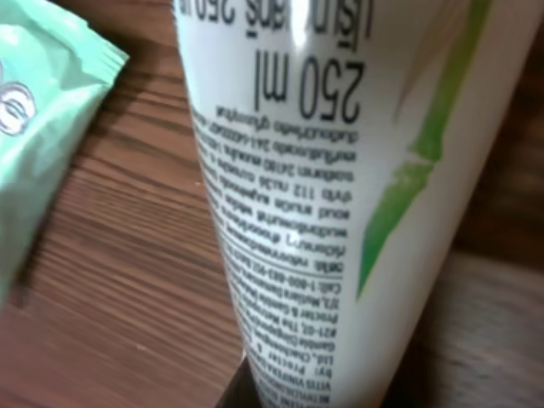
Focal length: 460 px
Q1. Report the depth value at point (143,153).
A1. 147 millimetres

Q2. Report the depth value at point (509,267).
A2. 104 millimetres

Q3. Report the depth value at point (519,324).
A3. 107 millimetres

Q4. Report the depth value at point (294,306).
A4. 53 millimetres

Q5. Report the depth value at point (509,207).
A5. 100 millimetres

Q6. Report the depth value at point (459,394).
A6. 119 millimetres

